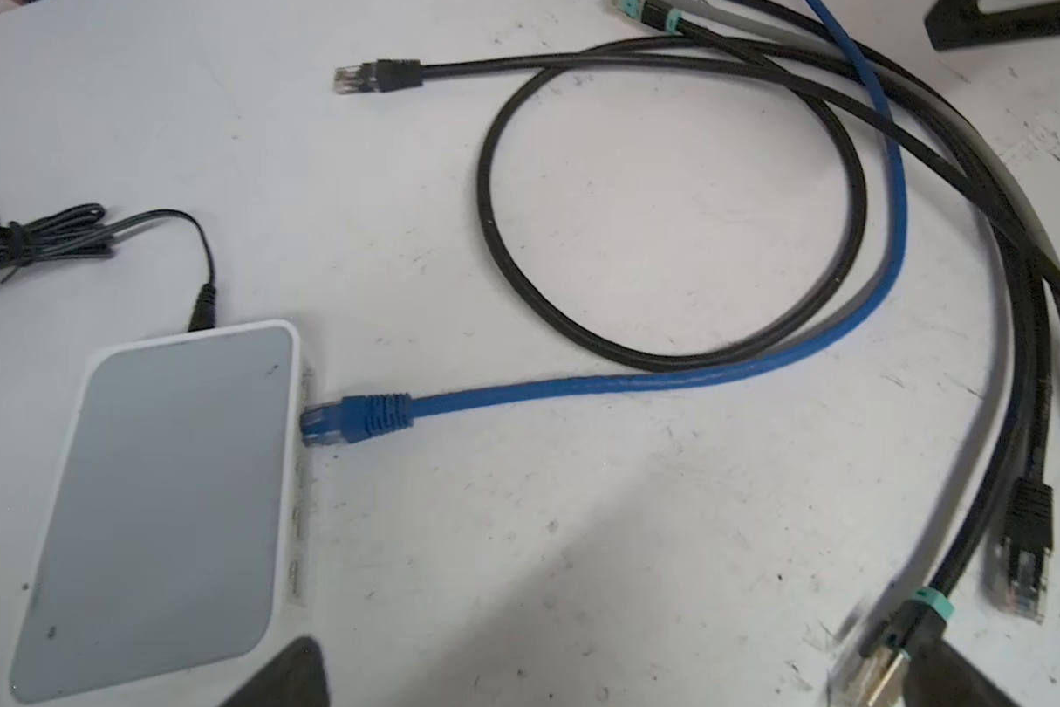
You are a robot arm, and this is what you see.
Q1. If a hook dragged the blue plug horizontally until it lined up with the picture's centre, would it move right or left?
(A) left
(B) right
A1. B

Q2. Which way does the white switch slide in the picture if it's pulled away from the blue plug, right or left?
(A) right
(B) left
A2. B

